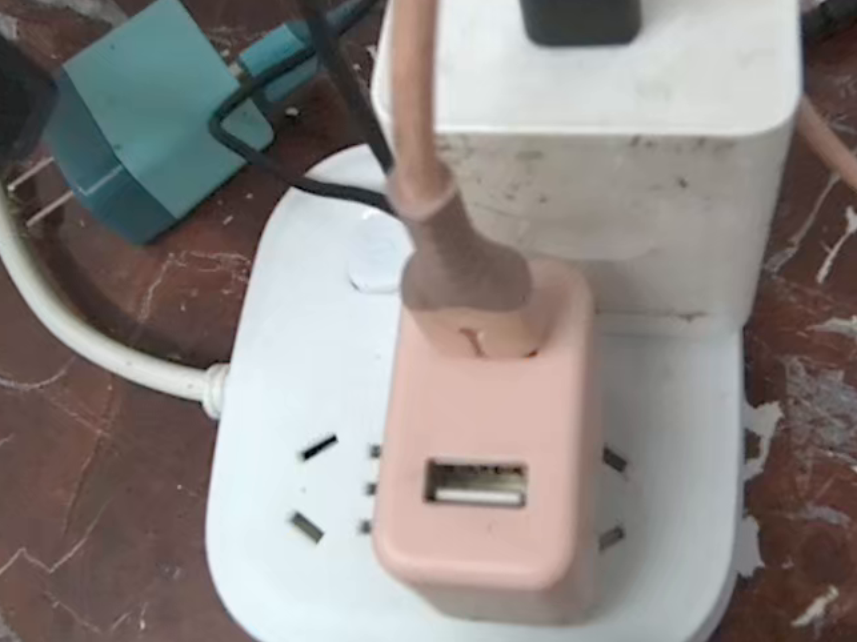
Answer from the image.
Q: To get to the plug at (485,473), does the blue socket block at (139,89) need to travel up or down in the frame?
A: down
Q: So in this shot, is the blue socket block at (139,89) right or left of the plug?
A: left
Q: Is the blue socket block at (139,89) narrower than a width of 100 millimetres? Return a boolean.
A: true
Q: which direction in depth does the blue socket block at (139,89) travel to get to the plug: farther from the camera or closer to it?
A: closer
